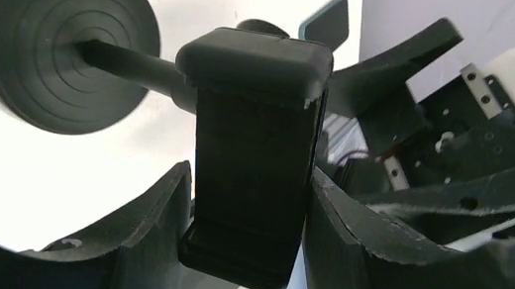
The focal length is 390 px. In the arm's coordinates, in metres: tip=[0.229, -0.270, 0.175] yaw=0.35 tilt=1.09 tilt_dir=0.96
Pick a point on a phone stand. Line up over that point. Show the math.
Phone stand: pixel (69, 44)
Going straight down, the gripper lands at: (27, 105)
Offset right in the picture ≈ 0.032 m
Offset up in the picture ≈ 0.032 m
Picture right, in the arm's axes = (cos(yaw), sin(yaw)) = (cos(0.35), sin(0.35)) = (0.939, 0.343)
Picture up, in the arm's axes = (-sin(yaw), cos(yaw)) = (-0.343, 0.939)
Move = offset right × picture right + offset up × picture up = 0.032 × (0.939, 0.343) + 0.032 × (-0.343, 0.939) = (0.019, 0.041) m
Target = tip + move = (0.229, -0.270) + (0.019, 0.041) = (0.248, -0.229) m
Length of the move = √(0.019² + 0.041²) = 0.045 m
Already lined up (within 0.02 m)? 0.045 ≥ 0.02, so no
